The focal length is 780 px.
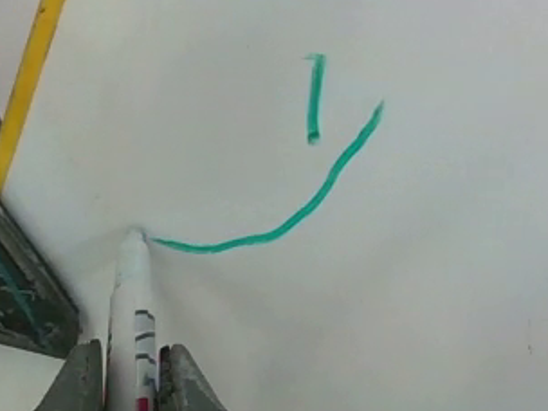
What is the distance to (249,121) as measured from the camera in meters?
0.181

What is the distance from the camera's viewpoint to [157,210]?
7.62 inches

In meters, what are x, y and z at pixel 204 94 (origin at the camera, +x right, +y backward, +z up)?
(-0.017, -0.182, 0.025)

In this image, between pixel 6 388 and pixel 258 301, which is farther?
pixel 6 388

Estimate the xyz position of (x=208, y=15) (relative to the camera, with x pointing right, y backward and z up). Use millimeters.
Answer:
(-15, -177, 42)

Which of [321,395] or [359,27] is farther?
[321,395]

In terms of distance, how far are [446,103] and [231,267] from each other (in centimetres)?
6.2

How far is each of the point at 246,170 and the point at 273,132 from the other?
1.1 cm

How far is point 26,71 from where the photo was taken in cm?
19.1

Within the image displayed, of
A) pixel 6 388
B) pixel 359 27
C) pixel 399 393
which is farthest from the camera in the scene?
pixel 6 388

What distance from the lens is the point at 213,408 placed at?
10.6 centimetres

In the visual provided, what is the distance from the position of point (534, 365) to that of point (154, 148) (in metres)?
0.099

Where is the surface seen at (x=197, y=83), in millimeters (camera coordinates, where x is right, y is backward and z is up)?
(-18, -182, 28)

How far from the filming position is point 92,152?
19.3cm

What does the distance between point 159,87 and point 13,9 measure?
261 mm

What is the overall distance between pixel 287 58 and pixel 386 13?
22 mm

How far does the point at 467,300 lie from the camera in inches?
7.06

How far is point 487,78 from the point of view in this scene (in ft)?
0.544

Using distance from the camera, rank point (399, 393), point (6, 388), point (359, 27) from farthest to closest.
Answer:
point (6, 388) > point (399, 393) > point (359, 27)

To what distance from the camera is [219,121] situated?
0.601ft

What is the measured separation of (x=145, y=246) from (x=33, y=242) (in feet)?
0.118

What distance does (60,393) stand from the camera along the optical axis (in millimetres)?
108
